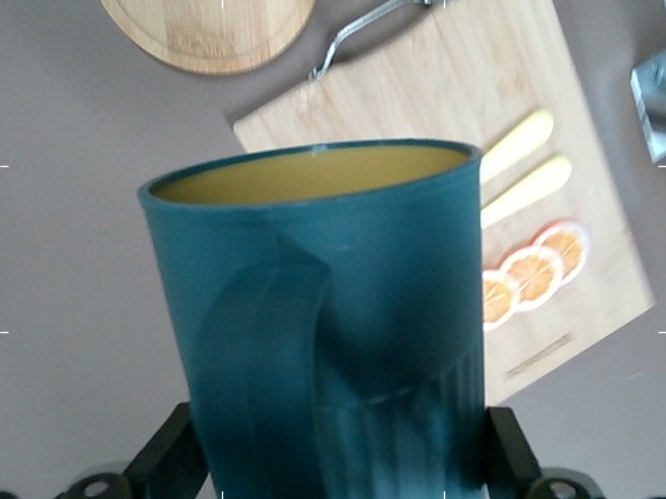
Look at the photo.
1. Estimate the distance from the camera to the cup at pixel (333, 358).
Looks like 111mm.
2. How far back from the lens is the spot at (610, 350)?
The camera is 510mm from the spot at (610, 350).
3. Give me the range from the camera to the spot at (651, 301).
Close to 488mm.
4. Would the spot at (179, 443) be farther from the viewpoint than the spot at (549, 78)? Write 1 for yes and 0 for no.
0
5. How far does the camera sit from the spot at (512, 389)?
About 484mm.
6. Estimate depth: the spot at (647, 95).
409mm from the camera.
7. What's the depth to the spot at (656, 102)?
Depth: 400mm.
